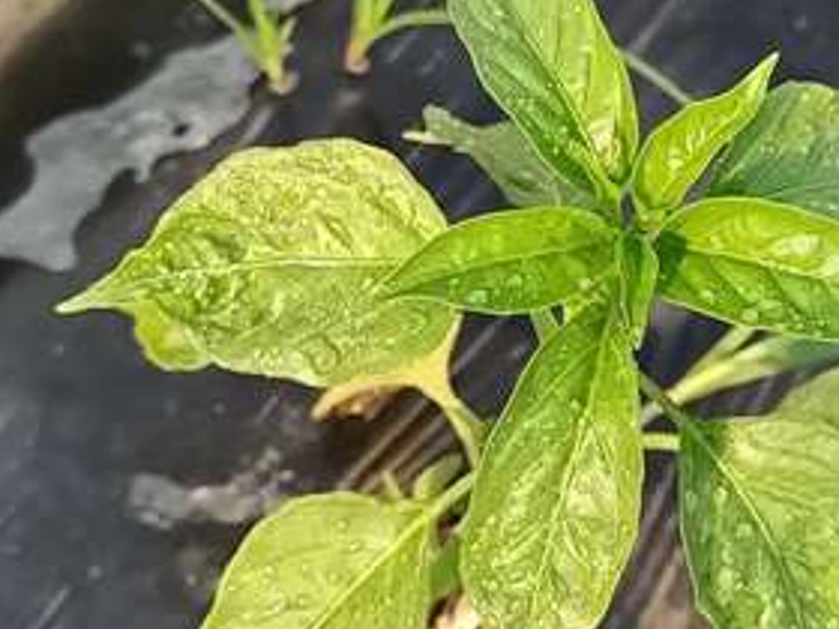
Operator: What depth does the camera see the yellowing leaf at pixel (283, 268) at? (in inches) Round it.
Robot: Looking through the camera, the yellowing leaf at pixel (283, 268) is about 13 inches away.
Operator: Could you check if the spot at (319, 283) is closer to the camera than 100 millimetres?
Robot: no
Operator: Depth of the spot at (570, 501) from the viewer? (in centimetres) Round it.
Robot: In this image, the depth of the spot at (570, 501) is roughly 30 centimetres.
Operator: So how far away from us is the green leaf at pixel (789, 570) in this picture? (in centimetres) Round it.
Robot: The green leaf at pixel (789, 570) sits 31 centimetres from the camera.
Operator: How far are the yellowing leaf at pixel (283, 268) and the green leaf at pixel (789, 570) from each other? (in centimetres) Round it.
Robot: The real-world distance between the yellowing leaf at pixel (283, 268) and the green leaf at pixel (789, 570) is approximately 9 centimetres.
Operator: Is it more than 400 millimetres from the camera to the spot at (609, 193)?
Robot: no
